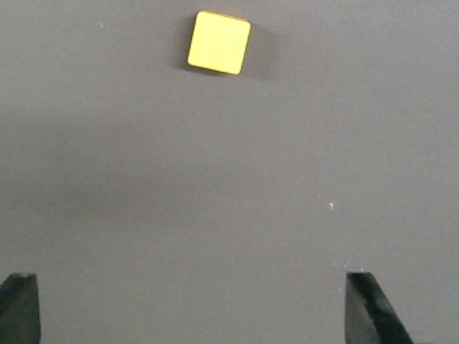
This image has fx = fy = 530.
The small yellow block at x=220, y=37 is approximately 5 centimeters in width.
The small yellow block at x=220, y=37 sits 48 centimeters from the camera.
